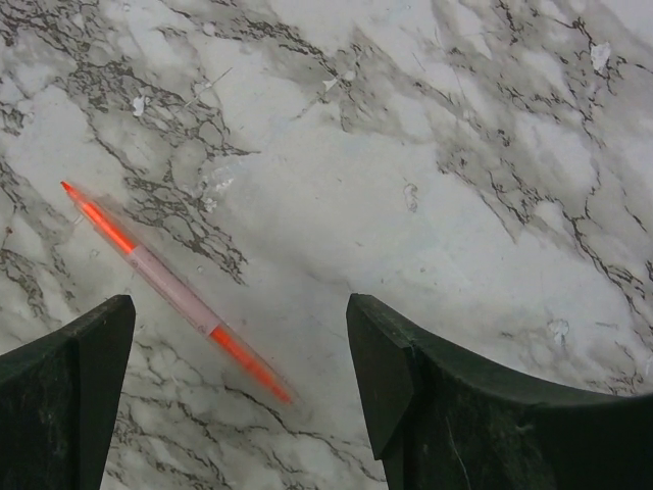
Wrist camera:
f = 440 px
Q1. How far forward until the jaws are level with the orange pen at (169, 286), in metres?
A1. About 0.027m, forward only.

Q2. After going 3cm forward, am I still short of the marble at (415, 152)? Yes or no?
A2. Yes

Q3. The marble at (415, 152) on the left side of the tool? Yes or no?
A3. No

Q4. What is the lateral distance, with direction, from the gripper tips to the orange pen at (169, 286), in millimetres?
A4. Close to 32mm to the left.

